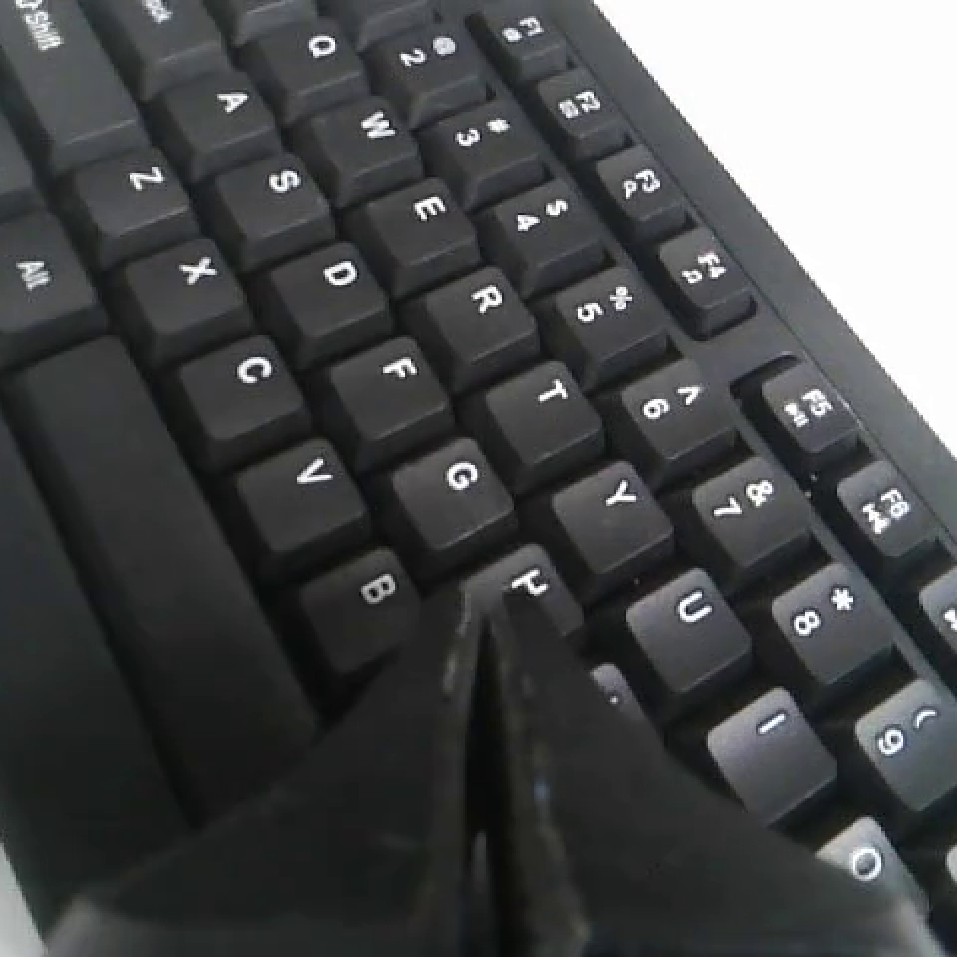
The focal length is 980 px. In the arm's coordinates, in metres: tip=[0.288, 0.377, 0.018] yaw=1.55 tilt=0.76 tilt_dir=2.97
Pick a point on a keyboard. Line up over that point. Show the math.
Keyboard: at (264, 319)
Going straight down, the gripper lands at: (470, 724)
Error right in the picture ≈ -0.031 m
Error up in the picture ≈ 0.059 m
Picture right, in the arm's axes = (cos(yaw), sin(yaw)) = (cos(1.55), sin(1.55)) = (0.021, 1.000)
Picture up, in the arm's axes = (-sin(yaw), cos(yaw)) = (-1.000, 0.021)
Move = error right × picture right + error up × picture up = -0.031 × (0.021, 1.000) + 0.059 × (-1.000, 0.021) = (-0.060, -0.030) m
New position = tip + move = (0.288, 0.377) + (-0.060, -0.030) = (0.228, 0.347) m
Length of the move = √((-0.060)² + (-0.030)²) = 0.067 m
Lined up before the move (within 0.02 m)? 0.067 ≥ 0.02, so no
